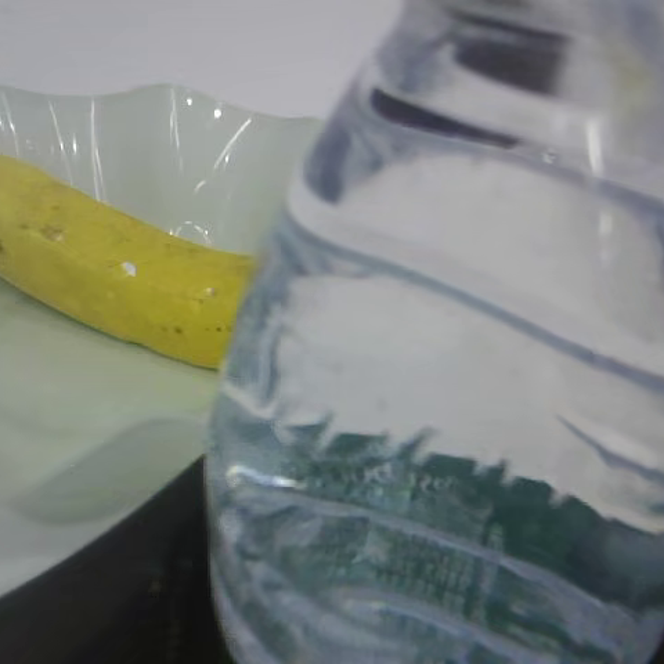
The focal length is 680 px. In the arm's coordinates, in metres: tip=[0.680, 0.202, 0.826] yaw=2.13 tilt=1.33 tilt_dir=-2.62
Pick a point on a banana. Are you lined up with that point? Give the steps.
Banana: pixel (159, 291)
Spot straight below the gripper: below the image
Offset right in the image ≈ -0.081 m
Offset up in the image ≈ 0.110 m
Image right, in the arm's axes = (cos(yaw), sin(yaw)) = (cos(2.13), sin(2.13)) = (-0.531, 0.848)
Image up, in the arm's axes = (-sin(yaw), cos(yaw)) = (-0.848, -0.531)
Move = offset right × image right + offset up × image up = -0.081 × (-0.531, 0.848) + 0.110 × (-0.848, -0.531) = (-0.050, -0.127) m
Target = tip + move = (0.680, 0.202) + (-0.050, -0.127) = (0.630, 0.075) m
Length of the move = √((-0.050)² + (-0.127)²) = 0.136 m
Lined up (within 0.02 m)? 0.136 ≥ 0.02, so no
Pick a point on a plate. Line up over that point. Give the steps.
Plate: pixel (86, 418)
Spot straight below the gripper: below the image
Offset right in the image ≈ -0.093 m
Offset up in the image ≈ 0.074 m
Image right, in the arm's axes = (cos(yaw), sin(yaw)) = (cos(2.13), sin(2.13)) = (-0.531, 0.848)
Image up, in the arm's axes = (-sin(yaw), cos(yaw)) = (-0.848, -0.531)
Move = offset right × image right + offset up × image up = -0.093 × (-0.531, 0.848) + 0.074 × (-0.848, -0.531) = (-0.013, -0.118) m
Target = tip + move = (0.680, 0.202) + (-0.013, -0.118) = (0.667, 0.084) m
Length of the move = √((-0.013)² + (-0.118)²) = 0.119 m
Lined up before moving (within 0.02 m)? 0.119 ≥ 0.02, so no
